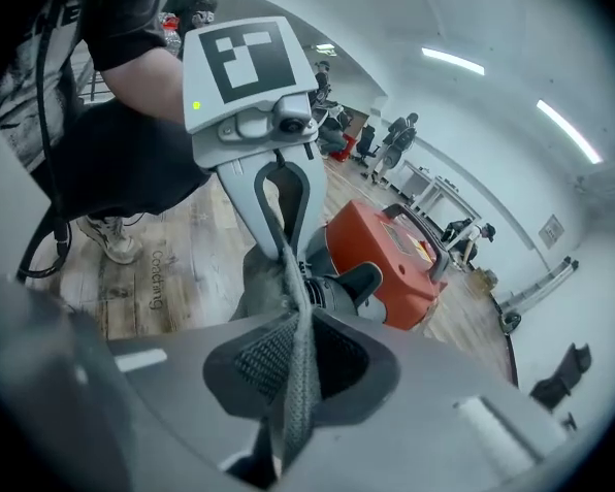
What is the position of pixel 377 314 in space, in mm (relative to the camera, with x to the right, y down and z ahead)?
(77, 77, 159)

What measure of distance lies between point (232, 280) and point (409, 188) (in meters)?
4.225

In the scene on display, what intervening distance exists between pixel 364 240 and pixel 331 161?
265.0 centimetres

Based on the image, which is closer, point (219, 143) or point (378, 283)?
point (219, 143)

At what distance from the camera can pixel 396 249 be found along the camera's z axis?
0.182 meters

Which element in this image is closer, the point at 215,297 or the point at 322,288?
the point at 322,288

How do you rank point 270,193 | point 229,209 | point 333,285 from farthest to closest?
point 270,193 → point 229,209 → point 333,285

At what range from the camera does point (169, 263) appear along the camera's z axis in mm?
417

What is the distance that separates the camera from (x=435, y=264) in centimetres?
17.0

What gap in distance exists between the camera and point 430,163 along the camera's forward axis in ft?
8.961

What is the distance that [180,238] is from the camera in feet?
1.588

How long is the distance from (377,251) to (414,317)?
0.097 metres

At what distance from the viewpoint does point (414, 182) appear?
3147 mm

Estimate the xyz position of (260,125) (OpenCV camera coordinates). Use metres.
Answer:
(-0.032, -0.080, 0.084)

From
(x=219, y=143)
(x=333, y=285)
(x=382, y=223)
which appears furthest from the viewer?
(x=382, y=223)

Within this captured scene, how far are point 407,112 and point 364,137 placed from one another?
1.274 m

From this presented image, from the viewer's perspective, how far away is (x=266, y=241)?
11.9 cm

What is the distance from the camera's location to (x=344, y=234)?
0.678 feet

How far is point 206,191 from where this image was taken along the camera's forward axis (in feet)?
2.281

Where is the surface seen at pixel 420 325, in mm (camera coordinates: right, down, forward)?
(152, 111, 175)

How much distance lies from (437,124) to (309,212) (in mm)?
4488

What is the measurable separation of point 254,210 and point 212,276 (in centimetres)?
47.3

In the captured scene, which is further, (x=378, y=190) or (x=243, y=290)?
(x=378, y=190)
